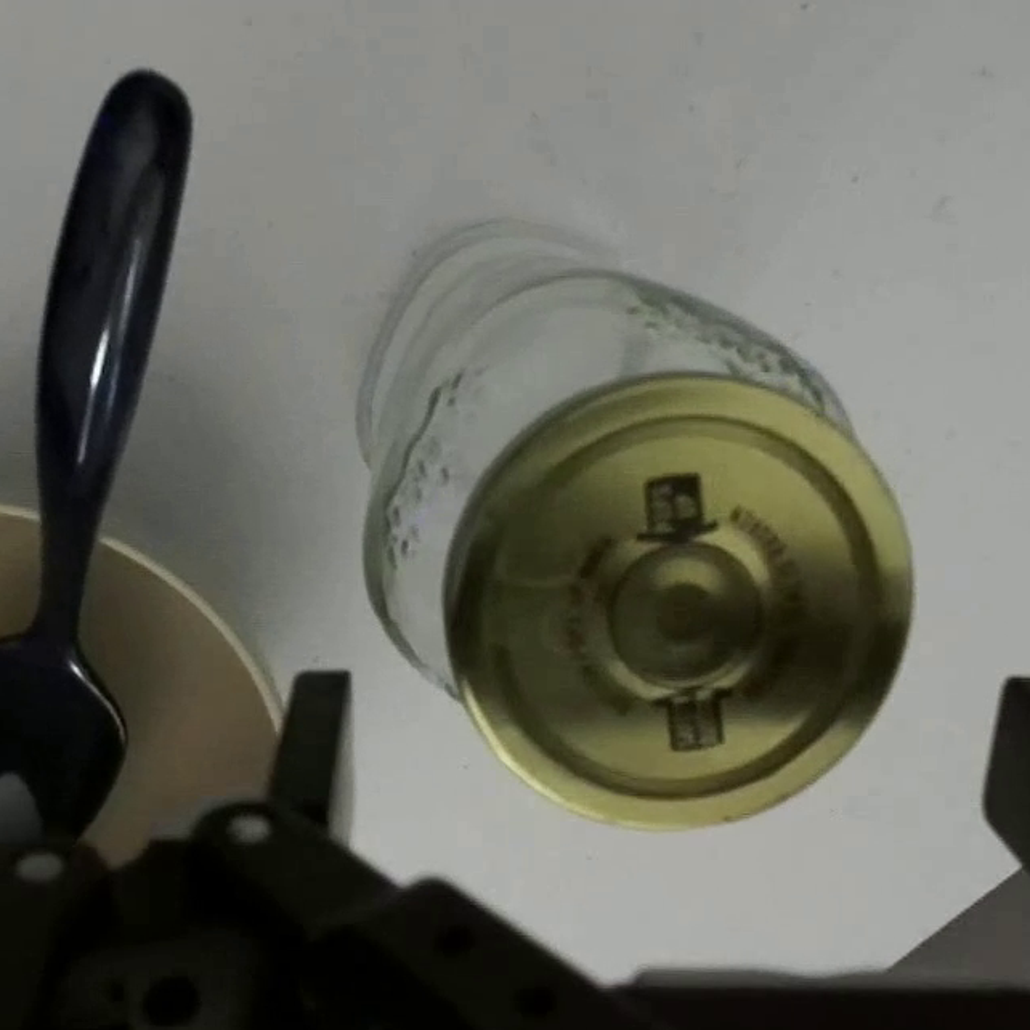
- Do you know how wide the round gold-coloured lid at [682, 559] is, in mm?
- 64 millimetres
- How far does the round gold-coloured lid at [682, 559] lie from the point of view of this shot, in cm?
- 16.0 centimetres
